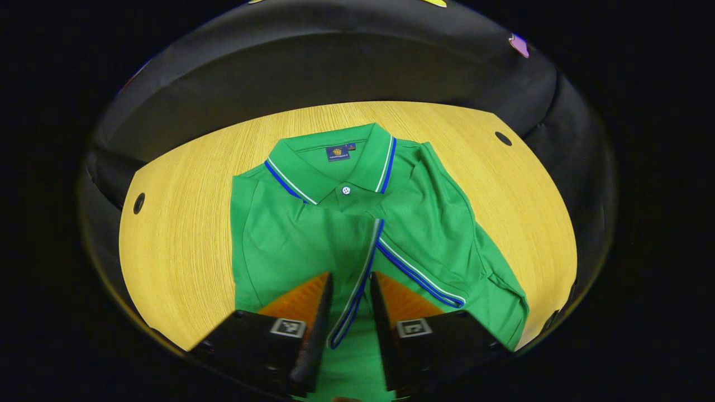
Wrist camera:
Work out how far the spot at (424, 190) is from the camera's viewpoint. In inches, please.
7.5in
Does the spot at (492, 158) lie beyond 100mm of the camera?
yes
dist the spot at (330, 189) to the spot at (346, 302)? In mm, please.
131mm
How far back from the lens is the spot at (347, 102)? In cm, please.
30.2cm
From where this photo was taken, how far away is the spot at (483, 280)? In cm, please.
14.1cm
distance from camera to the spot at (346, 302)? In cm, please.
13.4cm
